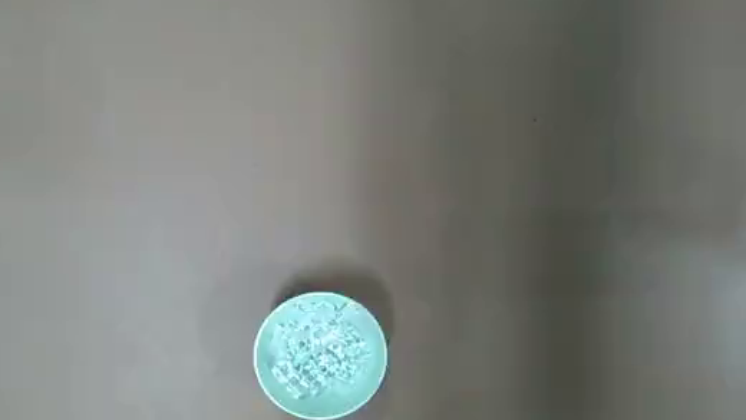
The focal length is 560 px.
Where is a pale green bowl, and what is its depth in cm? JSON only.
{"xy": [342, 400], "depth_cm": 59.1}
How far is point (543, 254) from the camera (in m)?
0.607
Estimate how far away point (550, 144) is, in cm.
59.1
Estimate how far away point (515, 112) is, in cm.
58.5
